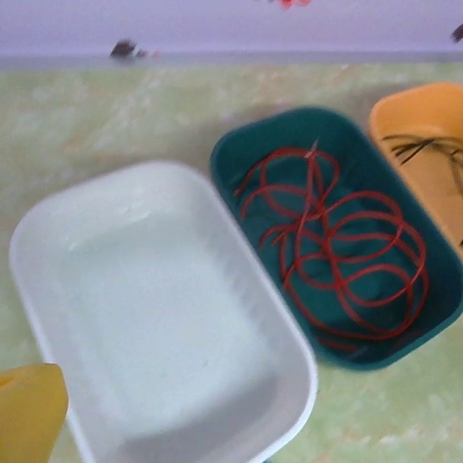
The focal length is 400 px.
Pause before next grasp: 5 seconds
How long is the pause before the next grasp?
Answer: 5 seconds
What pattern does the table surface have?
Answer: Mottled, marble-like green
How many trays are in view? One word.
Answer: Three
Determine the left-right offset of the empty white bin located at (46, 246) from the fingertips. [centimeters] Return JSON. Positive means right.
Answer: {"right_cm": -17.9}
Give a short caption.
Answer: Plastic trays and wires on a table
